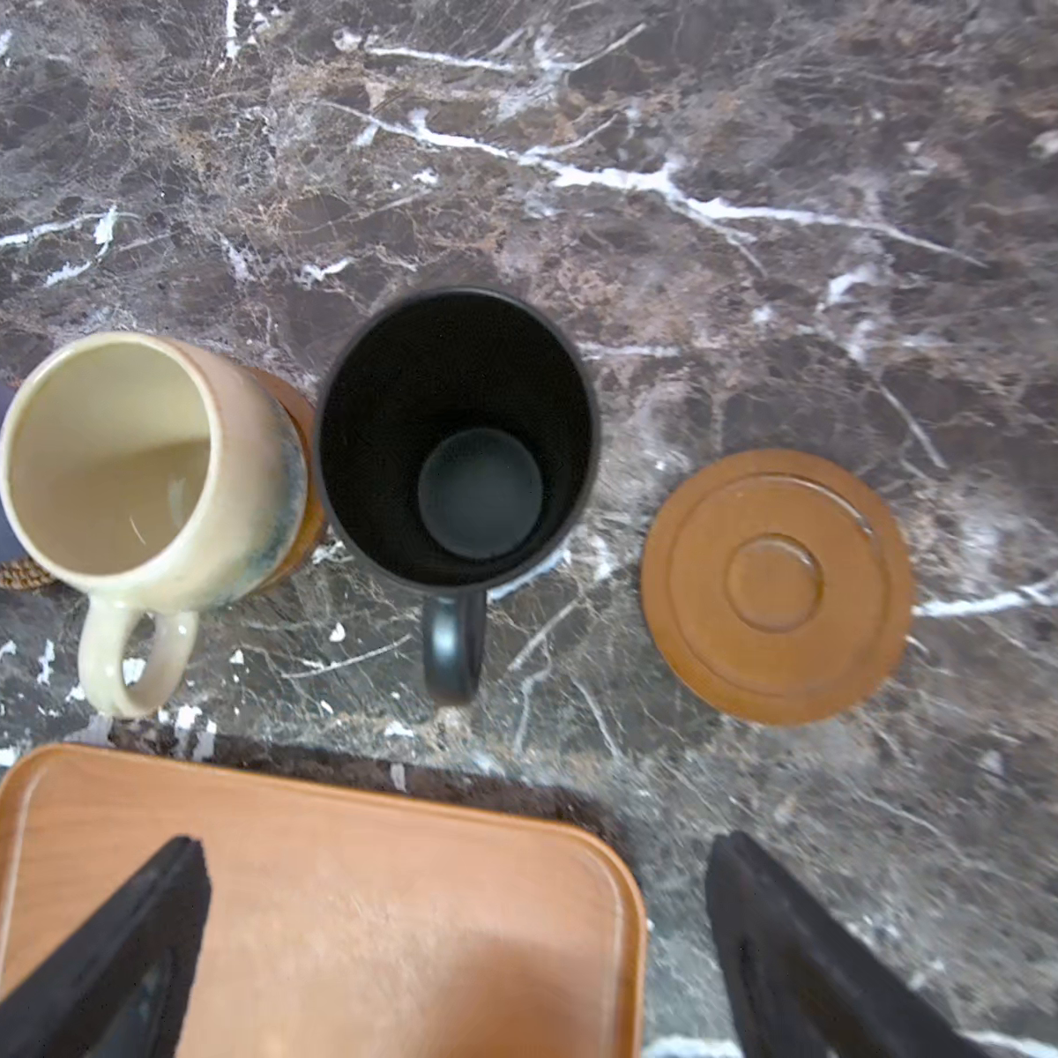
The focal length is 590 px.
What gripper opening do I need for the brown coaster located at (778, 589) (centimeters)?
11 centimeters
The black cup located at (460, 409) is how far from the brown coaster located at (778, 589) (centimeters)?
15 centimeters
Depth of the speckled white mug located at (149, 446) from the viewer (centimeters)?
28 centimeters
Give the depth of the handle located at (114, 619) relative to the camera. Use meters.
0.21 meters
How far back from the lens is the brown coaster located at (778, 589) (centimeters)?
26 centimeters
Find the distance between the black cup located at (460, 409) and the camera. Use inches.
10 inches
